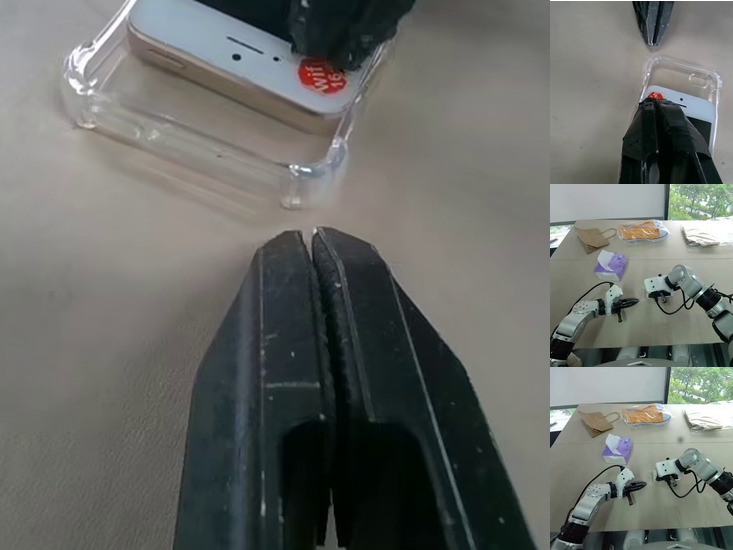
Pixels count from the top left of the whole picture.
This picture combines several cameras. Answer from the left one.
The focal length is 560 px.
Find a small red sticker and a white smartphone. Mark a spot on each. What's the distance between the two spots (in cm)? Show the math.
Small red sticker: pixel (324, 76), depth: about 11.8 cm
White smartphone: pixel (230, 17), depth: about 12.2 cm
Offset in the image plane: about 2.4 cm
Depth offset = 12.2 - 11.8 = 0.4 cm
Distance = sqrt(offset in the image plane^2 + depth offset^2) = sqrt(2.4^2 + 0.4^2) = 2.4 cm
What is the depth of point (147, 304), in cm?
9.9
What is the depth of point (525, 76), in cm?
13.6
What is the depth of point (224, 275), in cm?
10.6
